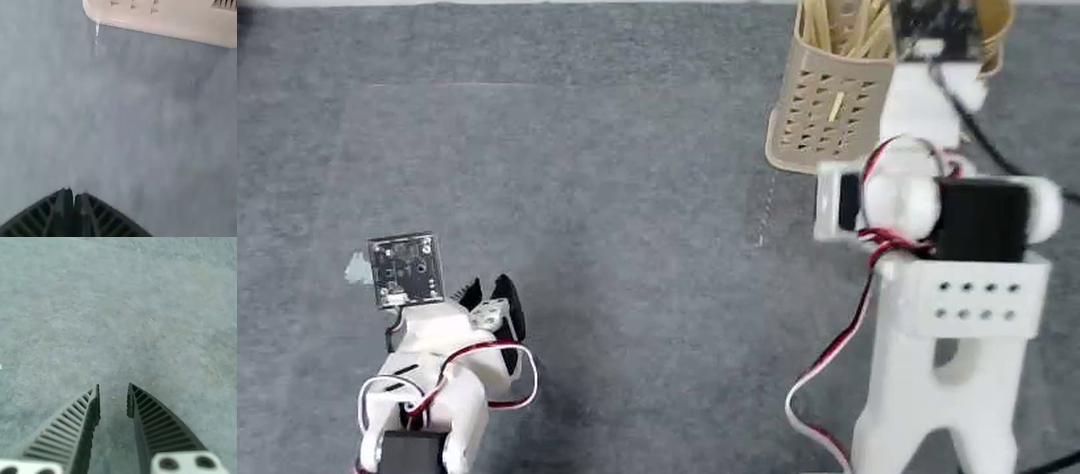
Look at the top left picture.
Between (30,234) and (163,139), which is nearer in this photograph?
(30,234)

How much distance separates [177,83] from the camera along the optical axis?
0.311 metres

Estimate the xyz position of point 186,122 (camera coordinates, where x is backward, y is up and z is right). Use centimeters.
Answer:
(-30.7, -0.3, 5.5)

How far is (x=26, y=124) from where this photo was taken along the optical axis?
30.3 cm

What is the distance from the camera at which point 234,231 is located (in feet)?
0.976

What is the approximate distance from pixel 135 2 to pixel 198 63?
0.079 meters

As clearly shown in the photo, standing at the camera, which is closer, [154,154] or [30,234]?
[30,234]

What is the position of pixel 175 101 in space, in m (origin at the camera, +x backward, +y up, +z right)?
(-0.309, 0.014, 0.046)

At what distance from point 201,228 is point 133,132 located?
0.301 feet

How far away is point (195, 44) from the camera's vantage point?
315 mm

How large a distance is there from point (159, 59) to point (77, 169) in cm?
11.2

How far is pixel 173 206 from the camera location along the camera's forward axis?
29.8 centimetres

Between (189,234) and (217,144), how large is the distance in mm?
75

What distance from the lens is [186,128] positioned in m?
0.306

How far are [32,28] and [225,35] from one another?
0.154m

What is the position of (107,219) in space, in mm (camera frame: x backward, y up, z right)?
(-114, -31, -3)

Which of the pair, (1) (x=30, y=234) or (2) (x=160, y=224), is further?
(2) (x=160, y=224)

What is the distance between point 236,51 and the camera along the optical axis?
0.315 meters

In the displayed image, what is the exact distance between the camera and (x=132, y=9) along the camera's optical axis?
279 mm

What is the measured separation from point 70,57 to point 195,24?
101 millimetres

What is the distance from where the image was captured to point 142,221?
0.296 m
